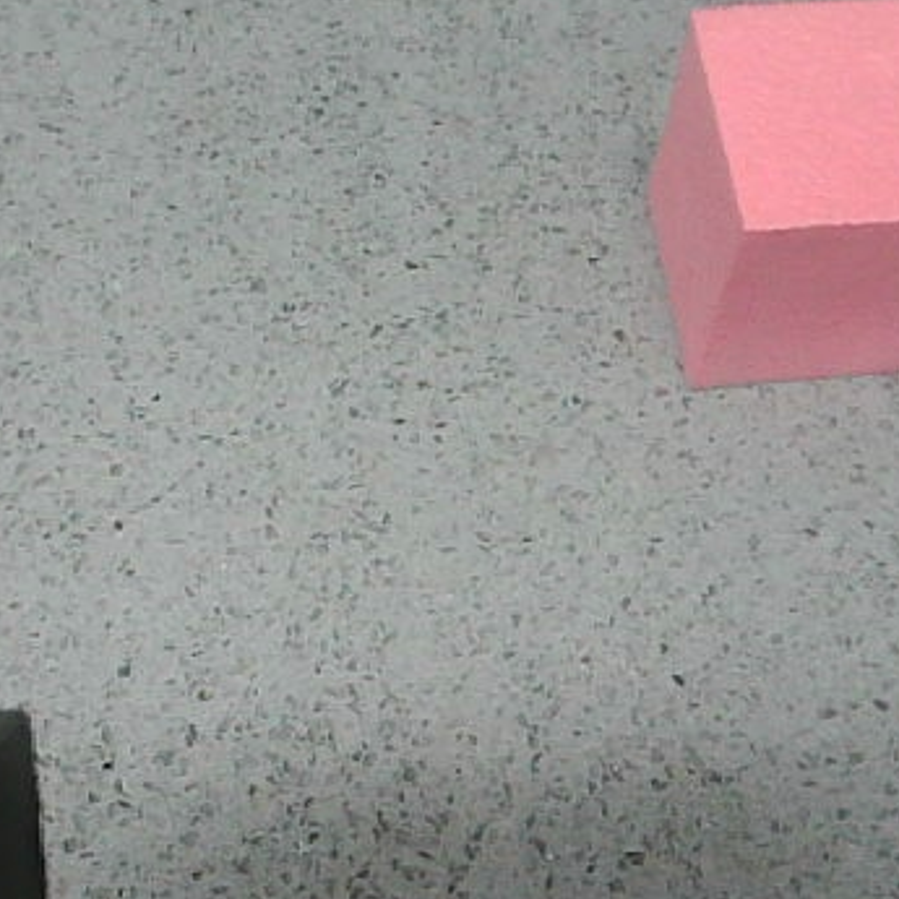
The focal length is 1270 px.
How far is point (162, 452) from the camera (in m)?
0.284
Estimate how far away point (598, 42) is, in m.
0.344
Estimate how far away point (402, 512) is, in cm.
27.9
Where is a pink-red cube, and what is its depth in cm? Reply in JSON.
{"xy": [845, 199], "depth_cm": 25.0}
